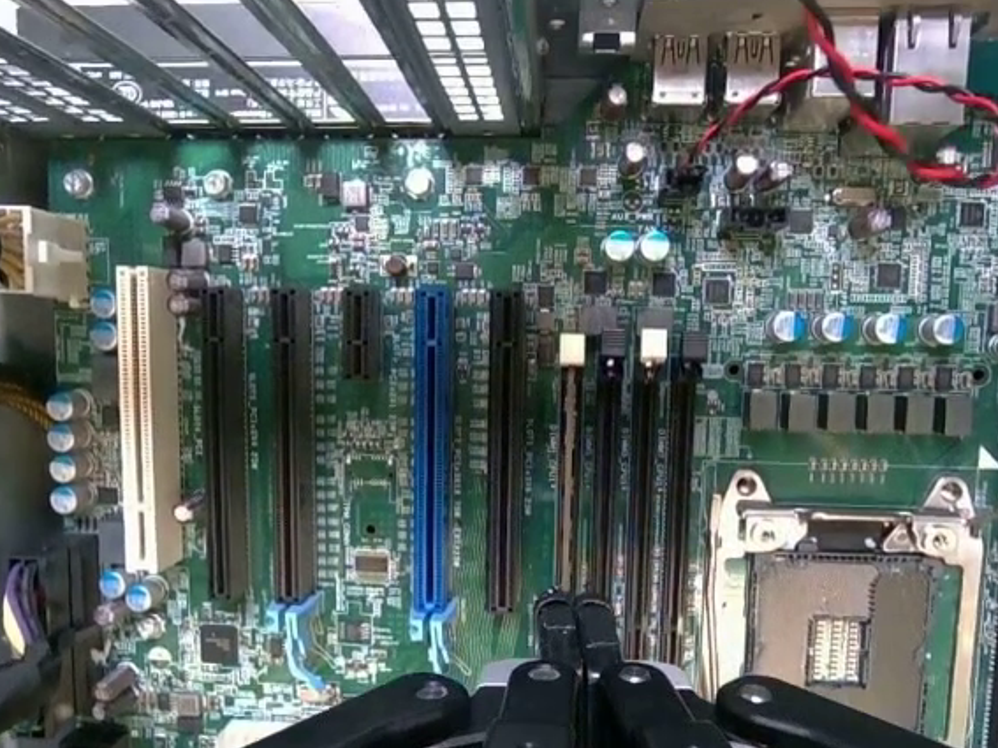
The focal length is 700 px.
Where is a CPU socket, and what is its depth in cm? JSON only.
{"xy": [840, 625], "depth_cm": 19.6}
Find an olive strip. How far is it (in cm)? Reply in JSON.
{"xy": [571, 472], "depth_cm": 19.4}
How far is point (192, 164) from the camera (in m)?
0.20
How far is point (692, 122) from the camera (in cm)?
18.6
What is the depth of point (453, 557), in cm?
20.3
